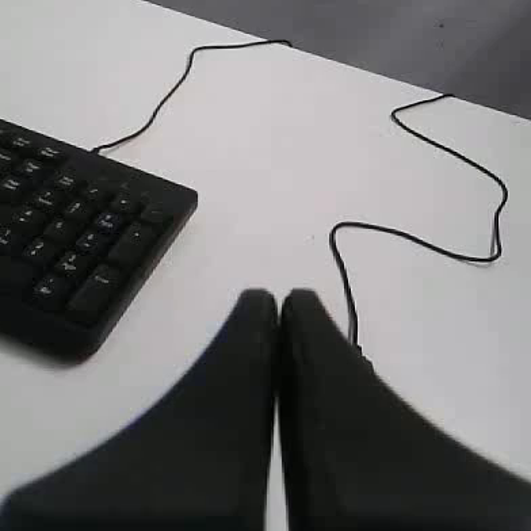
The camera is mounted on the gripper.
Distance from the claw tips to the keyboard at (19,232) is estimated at 275 millimetres.
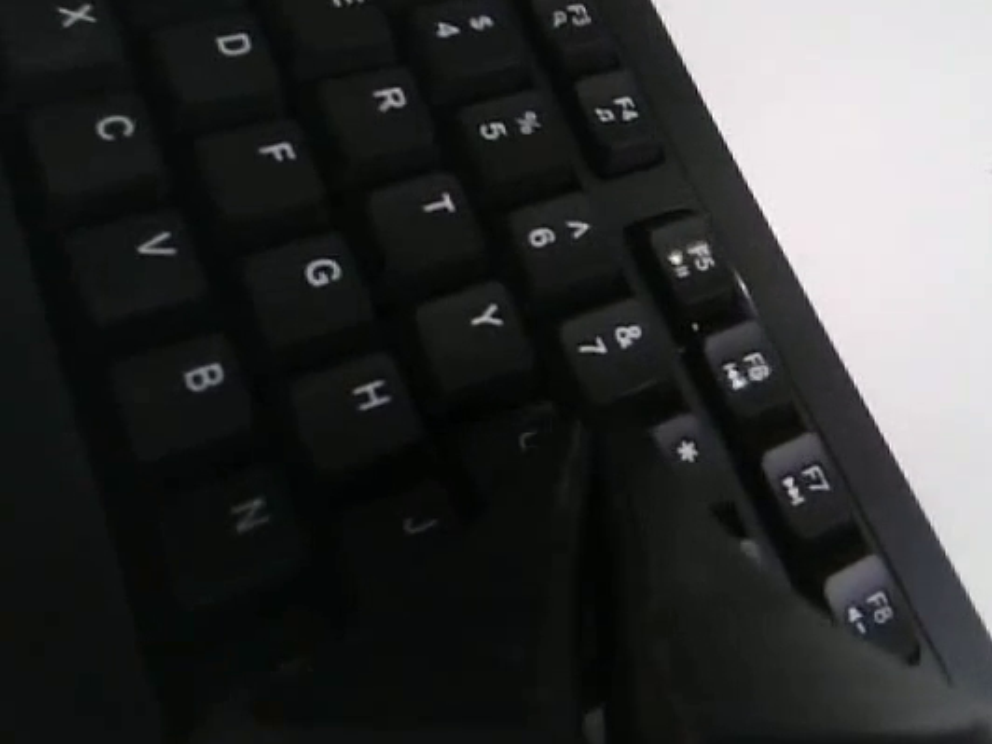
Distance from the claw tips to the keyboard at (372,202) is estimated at 56 millimetres.
